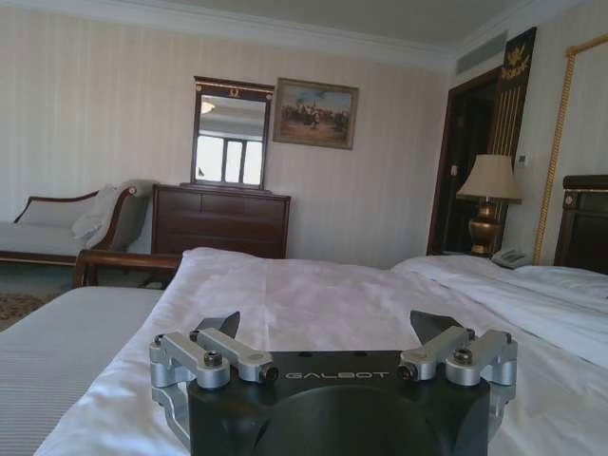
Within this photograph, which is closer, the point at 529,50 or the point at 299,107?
the point at 529,50

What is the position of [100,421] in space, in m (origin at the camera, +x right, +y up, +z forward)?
(-0.285, -0.260, 0.515)

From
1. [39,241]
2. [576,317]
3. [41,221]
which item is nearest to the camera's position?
[576,317]

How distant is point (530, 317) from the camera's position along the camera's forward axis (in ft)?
3.645

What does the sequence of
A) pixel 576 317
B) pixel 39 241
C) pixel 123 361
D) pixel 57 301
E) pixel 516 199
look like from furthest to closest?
pixel 39 241 > pixel 516 199 > pixel 57 301 > pixel 576 317 > pixel 123 361

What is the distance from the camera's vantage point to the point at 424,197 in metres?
3.872

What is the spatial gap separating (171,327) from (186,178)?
2887 mm

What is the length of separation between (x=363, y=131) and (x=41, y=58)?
2.957 meters

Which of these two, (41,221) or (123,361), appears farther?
(41,221)

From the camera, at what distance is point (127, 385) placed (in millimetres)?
613

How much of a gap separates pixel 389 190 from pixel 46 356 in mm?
3297

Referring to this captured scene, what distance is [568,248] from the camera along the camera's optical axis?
84.14 inches

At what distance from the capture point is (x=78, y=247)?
2.823 metres

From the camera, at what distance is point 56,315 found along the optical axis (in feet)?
4.194

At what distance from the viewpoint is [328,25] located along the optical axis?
11.150 ft

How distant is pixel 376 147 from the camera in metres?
3.740

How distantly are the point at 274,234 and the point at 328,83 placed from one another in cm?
156.9

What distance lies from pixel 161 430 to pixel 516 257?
91.96 inches

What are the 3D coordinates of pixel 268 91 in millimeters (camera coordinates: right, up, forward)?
(-350, 1319, 3474)

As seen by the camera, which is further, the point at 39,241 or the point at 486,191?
the point at 39,241

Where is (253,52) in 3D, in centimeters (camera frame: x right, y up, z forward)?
(-49.1, 168.0, 346.3)

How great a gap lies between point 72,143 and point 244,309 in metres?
3.211

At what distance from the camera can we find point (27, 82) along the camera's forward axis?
3.243 m
